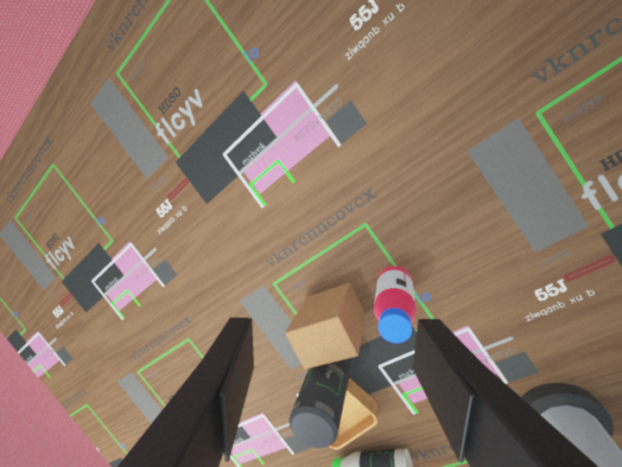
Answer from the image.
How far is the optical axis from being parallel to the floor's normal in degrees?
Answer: around 22°
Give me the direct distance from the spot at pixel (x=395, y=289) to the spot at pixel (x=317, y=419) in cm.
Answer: around 15 centimeters
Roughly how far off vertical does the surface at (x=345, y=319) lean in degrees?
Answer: around 0°
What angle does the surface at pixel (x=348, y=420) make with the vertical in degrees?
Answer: around 90°
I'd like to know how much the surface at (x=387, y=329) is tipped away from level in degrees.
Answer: around 0°
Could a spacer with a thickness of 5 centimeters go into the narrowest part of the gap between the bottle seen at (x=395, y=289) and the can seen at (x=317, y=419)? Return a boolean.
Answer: true
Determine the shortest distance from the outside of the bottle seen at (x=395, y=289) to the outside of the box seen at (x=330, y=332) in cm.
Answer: around 3 centimeters
